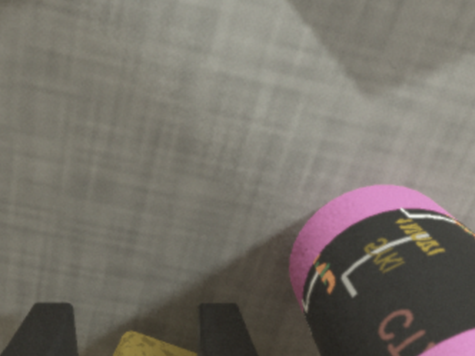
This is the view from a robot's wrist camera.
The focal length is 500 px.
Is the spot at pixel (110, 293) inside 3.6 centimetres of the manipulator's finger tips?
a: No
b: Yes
b

